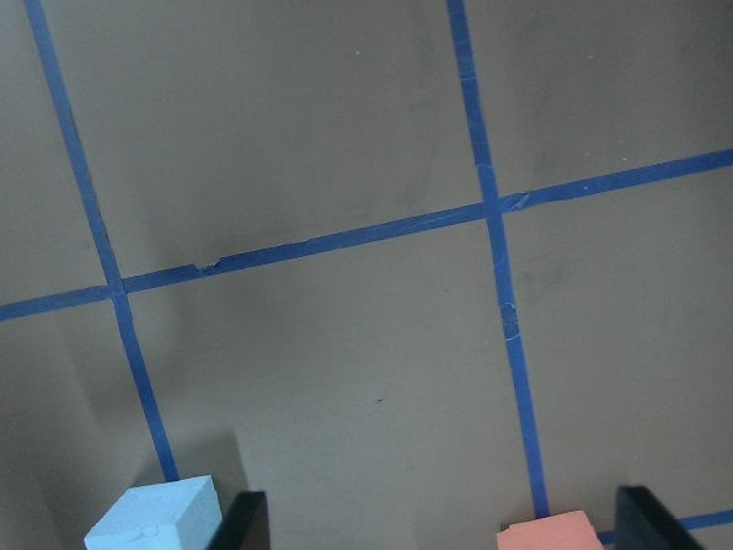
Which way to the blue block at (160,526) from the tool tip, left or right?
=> left
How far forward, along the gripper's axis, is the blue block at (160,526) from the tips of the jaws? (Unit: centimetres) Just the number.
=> 16.9
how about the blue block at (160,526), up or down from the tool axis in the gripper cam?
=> down
